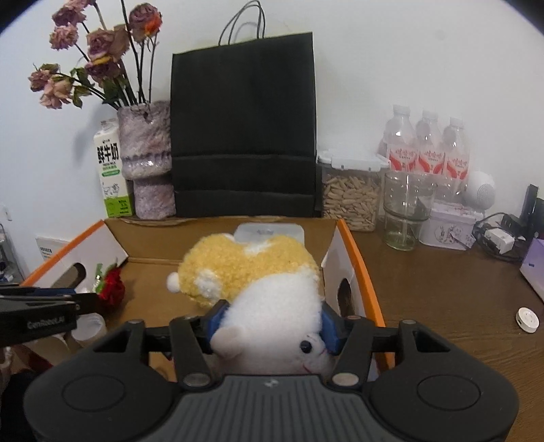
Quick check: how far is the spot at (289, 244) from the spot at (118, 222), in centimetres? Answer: approx. 27.9 centimetres
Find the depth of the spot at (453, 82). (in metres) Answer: approx. 0.332 metres
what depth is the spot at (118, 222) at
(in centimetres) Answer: approx. 31.4 centimetres
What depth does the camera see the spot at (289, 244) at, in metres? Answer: approx. 0.160 metres
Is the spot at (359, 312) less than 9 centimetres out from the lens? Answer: no
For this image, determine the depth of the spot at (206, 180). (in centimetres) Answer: approx. 42.5 centimetres
